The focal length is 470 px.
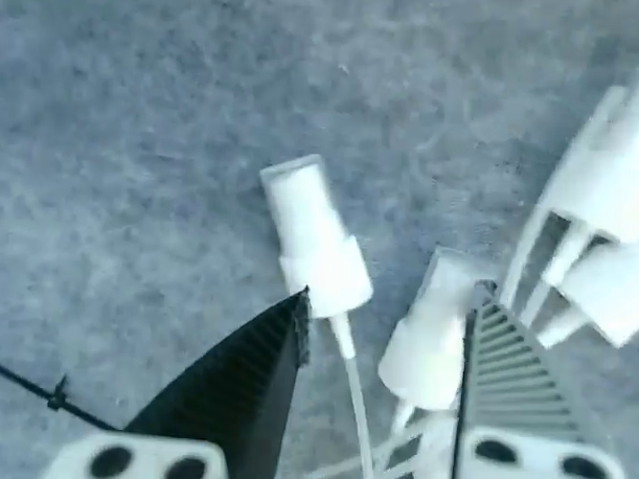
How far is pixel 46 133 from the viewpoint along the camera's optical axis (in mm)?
135

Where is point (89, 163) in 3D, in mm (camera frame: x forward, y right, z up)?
(136, -66, 22)

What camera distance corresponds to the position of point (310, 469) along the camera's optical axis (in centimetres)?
16.3

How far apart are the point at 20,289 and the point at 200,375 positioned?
0.09 metres

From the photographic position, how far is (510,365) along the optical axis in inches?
3.74

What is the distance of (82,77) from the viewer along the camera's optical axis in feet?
0.43

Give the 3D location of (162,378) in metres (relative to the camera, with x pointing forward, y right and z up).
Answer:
(0.155, -0.051, -0.045)

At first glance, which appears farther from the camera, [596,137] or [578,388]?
[578,388]

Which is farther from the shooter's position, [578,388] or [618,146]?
[578,388]

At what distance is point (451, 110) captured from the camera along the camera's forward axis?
0.419 feet

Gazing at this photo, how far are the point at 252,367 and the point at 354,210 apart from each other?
0.06 m

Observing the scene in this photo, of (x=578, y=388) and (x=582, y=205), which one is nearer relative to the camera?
(x=582, y=205)

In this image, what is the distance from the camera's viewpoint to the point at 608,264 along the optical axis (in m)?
0.12

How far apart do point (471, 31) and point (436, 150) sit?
0.101 feet

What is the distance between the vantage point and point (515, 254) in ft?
0.45

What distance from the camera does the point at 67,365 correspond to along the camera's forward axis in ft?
0.51

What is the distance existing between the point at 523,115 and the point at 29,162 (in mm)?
139

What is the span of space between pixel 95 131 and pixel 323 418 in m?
0.11

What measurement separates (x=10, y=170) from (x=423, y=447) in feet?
0.50

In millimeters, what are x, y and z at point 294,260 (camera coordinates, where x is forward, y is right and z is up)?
(135, -7, -6)

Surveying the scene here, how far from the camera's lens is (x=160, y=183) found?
137 mm
